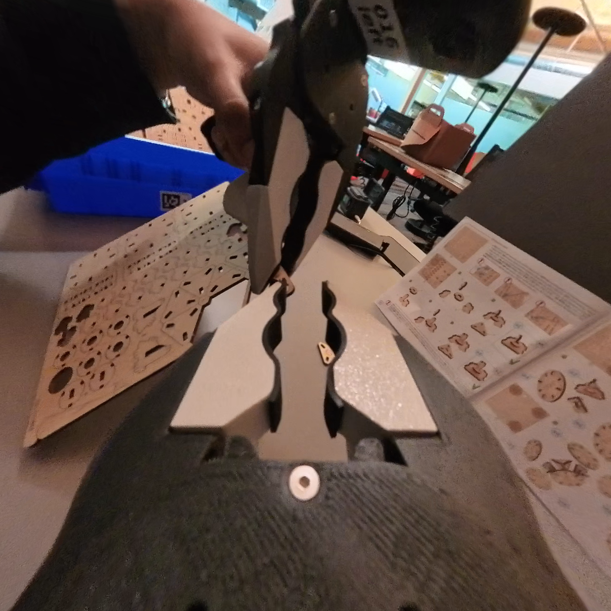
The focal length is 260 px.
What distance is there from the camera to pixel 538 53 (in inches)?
84.05

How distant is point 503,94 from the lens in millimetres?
4652

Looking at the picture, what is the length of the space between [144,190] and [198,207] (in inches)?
6.45

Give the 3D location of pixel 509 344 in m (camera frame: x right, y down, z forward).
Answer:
(0.224, 0.043, 0.282)

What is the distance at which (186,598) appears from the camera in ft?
0.122

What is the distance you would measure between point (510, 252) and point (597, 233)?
0.242 ft

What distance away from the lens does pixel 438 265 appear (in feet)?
1.169

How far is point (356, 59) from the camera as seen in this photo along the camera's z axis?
15.5 centimetres

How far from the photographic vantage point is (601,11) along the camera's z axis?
3474mm

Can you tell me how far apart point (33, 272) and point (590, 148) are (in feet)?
1.952

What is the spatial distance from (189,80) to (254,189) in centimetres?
9.6

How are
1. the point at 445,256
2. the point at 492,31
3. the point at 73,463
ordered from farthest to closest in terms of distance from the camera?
1. the point at 445,256
2. the point at 73,463
3. the point at 492,31

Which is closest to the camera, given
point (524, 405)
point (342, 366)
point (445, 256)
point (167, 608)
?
point (167, 608)

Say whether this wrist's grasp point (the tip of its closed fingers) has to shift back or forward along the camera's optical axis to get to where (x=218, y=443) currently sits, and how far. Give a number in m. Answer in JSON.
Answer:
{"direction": "back", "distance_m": 0.091}

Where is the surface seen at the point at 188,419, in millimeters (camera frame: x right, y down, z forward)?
(-30, 29, 65)

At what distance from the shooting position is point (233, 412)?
0.067 m

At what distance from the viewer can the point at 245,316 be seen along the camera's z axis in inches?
4.02

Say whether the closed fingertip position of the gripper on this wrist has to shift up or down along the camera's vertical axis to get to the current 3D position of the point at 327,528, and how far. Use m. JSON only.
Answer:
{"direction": "down", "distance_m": 0.053}

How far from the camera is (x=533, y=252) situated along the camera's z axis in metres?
0.296

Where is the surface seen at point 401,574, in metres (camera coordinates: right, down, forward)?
(0.015, 0.042, 0.040)

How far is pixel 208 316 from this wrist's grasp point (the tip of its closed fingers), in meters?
0.160

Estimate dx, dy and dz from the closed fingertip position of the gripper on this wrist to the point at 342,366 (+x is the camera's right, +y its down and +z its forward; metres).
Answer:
(0.012, 0.034, -0.072)

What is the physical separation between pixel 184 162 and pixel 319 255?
24.0cm

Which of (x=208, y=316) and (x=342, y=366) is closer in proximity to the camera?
(x=342, y=366)

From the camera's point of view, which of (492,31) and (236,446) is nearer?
(236,446)

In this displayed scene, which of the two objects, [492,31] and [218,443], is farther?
[492,31]

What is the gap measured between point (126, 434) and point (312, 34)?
18.5 centimetres
